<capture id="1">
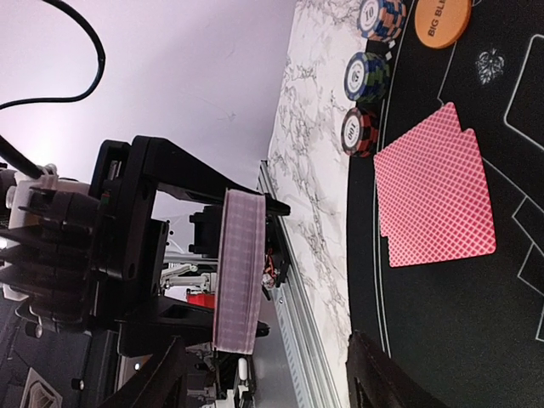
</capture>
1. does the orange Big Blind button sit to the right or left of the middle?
right
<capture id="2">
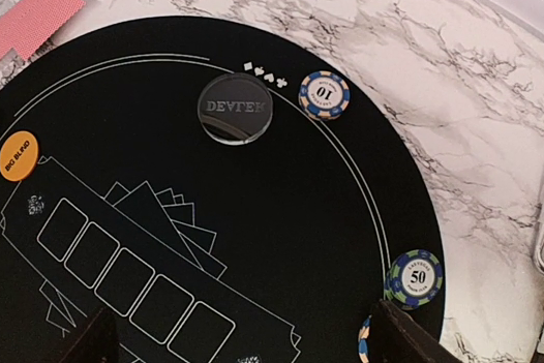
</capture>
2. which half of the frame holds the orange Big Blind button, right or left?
left
